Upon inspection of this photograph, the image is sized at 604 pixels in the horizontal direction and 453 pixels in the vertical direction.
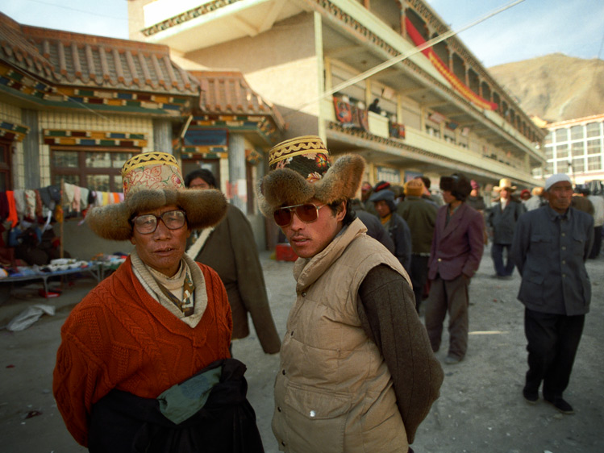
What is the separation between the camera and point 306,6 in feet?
34.9

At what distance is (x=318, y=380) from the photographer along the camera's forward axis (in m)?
1.32

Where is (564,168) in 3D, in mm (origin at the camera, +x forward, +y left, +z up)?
(49880, -36187, 7920)

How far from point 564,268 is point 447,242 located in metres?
1.16

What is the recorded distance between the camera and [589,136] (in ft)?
99.1

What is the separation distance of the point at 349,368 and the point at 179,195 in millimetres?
988

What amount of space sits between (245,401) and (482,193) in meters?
37.3

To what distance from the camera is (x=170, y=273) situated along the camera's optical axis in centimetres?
157

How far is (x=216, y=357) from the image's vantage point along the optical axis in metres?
1.56

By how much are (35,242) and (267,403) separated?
6.09 meters

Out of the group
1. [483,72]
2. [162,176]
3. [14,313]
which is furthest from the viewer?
[483,72]

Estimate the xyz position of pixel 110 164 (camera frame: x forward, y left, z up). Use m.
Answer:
(8.39, 4.39, 1.43)

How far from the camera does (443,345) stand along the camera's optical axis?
169 inches

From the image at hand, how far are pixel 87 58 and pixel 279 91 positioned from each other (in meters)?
6.31

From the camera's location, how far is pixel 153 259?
59.2 inches

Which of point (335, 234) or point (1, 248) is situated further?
point (1, 248)

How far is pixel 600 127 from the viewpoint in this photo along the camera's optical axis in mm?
19997

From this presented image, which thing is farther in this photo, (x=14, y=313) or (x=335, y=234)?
(x=14, y=313)

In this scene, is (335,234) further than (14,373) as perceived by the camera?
No

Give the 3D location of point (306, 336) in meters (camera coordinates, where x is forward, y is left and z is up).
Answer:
(1.36, -0.02, -0.41)

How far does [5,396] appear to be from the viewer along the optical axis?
329 cm

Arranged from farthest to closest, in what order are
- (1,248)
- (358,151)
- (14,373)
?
(358,151) > (1,248) > (14,373)

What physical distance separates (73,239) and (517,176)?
1546 inches
